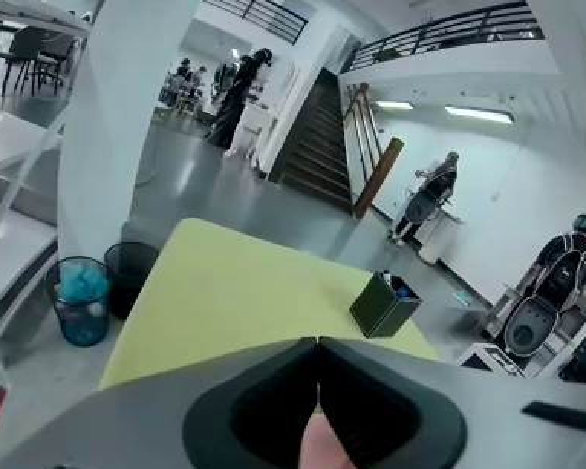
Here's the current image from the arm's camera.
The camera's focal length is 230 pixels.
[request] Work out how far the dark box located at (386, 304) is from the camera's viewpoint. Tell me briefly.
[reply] It's roughly 0.43 meters from the lens.
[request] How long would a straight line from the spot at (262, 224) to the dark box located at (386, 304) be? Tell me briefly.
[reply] About 1.38 meters.
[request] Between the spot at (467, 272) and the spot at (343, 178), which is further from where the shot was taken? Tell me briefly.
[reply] The spot at (343, 178) is farther.
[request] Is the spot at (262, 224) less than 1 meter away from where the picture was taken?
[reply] no
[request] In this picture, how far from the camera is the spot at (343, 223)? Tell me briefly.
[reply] It's 2.68 meters away.
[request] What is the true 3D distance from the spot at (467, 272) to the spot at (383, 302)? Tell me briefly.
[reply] Somewhere around 3.10 meters.
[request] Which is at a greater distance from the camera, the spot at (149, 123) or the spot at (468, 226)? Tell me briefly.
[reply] The spot at (468, 226) is further.
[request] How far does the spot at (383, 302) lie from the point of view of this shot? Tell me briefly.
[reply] That's 0.44 meters.
